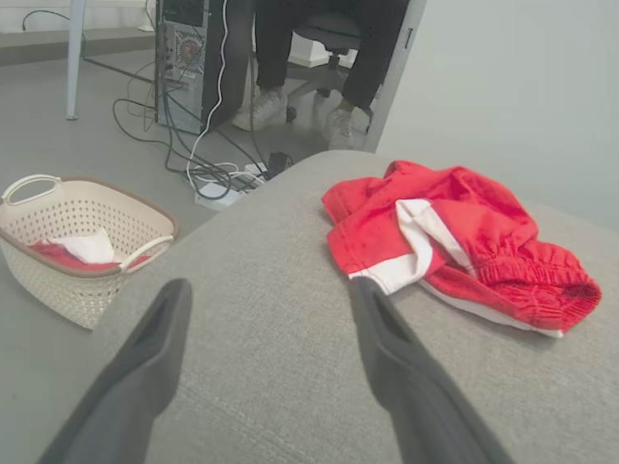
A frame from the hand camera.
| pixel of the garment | (457, 244) |
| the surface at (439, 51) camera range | 30.7 inches |
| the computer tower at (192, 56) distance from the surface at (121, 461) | 60.1 inches |
